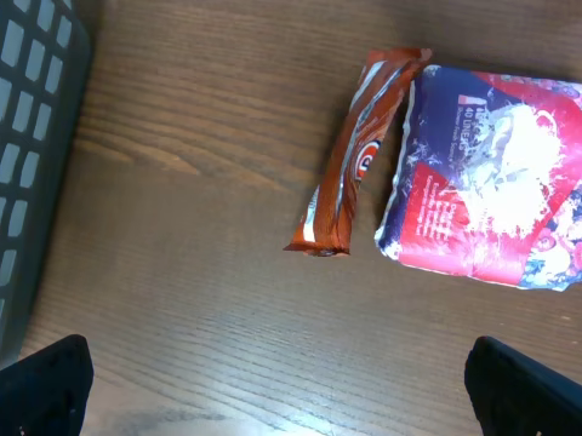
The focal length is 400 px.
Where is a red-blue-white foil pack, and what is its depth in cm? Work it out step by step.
Position in the image: (505, 162)
Edges: (478, 278), (516, 76)
Apparent size = √((516 − 478)² + (278 − 76)²) = 206 px
Actual size ≈ 13.3 cm
Depth = focal length × actual size / apparent size = 400 × 13.3 / 206 = 25.8 cm
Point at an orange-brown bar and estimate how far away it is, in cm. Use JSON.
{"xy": [320, 237], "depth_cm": 26.8}
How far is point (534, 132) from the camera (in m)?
0.240
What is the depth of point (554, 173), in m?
0.236
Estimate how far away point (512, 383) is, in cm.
7.8
